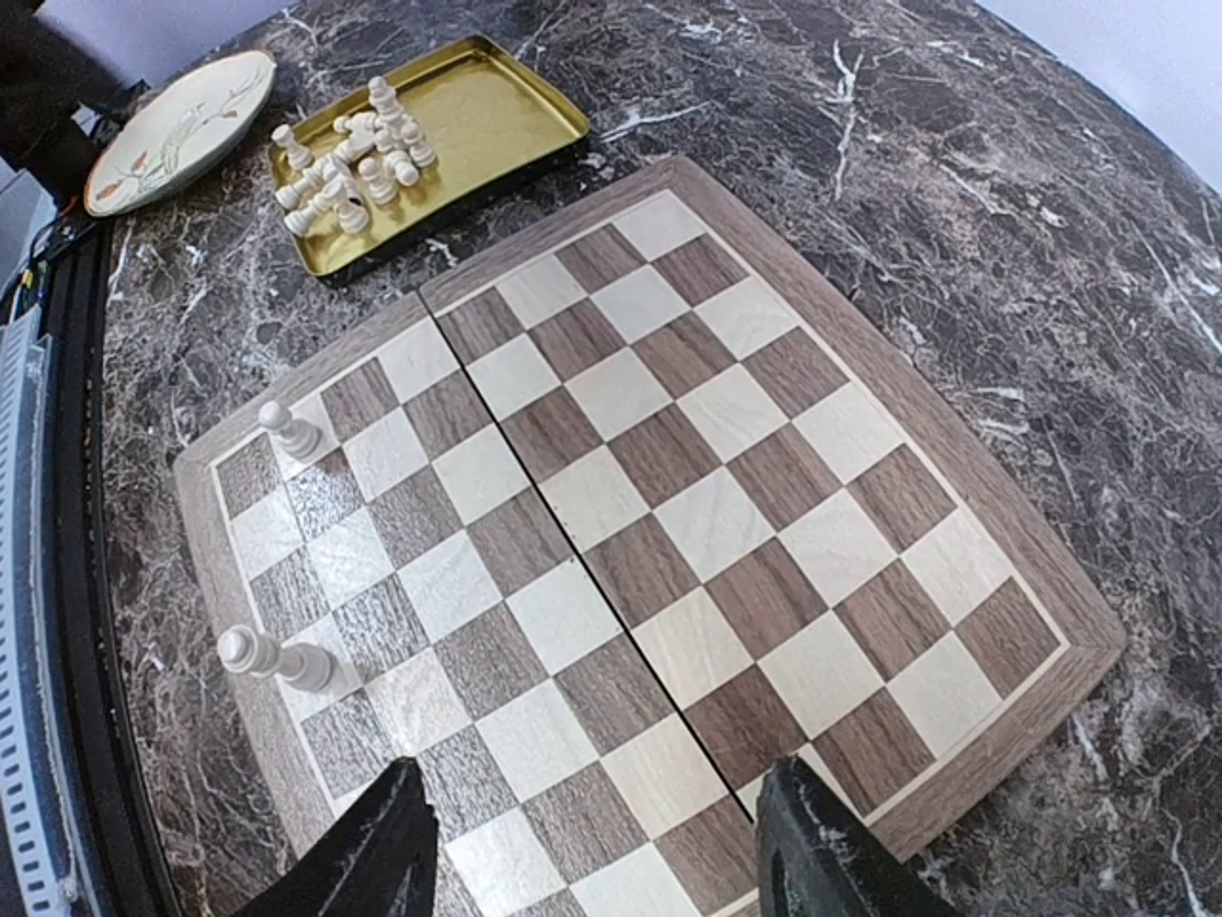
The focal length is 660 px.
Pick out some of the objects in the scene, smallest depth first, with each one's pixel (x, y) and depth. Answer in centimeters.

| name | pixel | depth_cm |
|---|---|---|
| white chess piece | [304, 667] | 20.0 |
| wooden chessboard | [608, 522] | 22.0 |
| white chess piece | [298, 438] | 24.5 |
| white chess piece | [352, 216] | 32.9 |
| white chess piece | [298, 222] | 33.2 |
| white chess piece | [398, 163] | 33.6 |
| white chess piece | [382, 96] | 33.6 |
| white chess piece | [382, 190] | 33.9 |
| white chess piece | [421, 149] | 34.3 |
| white chess piece | [291, 195] | 34.6 |
| white chess piece | [356, 146] | 36.2 |
| gold tray | [487, 119] | 36.4 |
| white chess piece | [363, 121] | 36.9 |
| white chess piece | [298, 155] | 37.2 |
| white plate | [205, 113] | 43.9 |

